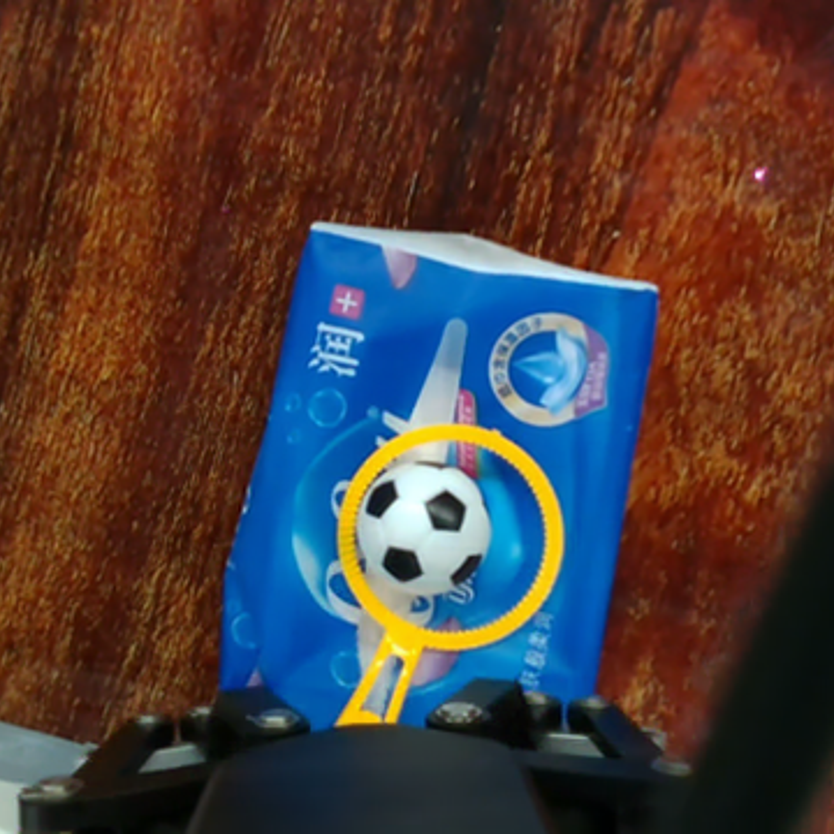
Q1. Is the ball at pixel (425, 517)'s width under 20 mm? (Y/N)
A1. N

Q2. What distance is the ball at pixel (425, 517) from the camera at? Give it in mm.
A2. 262 mm

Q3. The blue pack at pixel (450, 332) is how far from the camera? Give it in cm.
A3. 27.8 cm

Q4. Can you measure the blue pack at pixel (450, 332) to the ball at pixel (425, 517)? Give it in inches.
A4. 2.0 in

